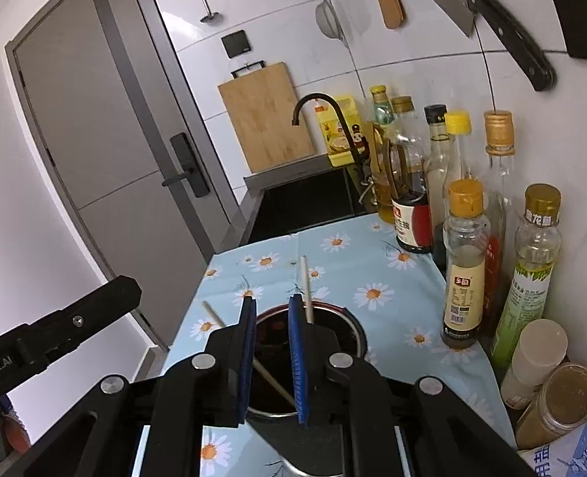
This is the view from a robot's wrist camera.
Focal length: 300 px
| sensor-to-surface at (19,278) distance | 36 inches |
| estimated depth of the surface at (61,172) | 44 inches |
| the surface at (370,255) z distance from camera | 21 inches |
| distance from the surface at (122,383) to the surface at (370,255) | 20 inches |
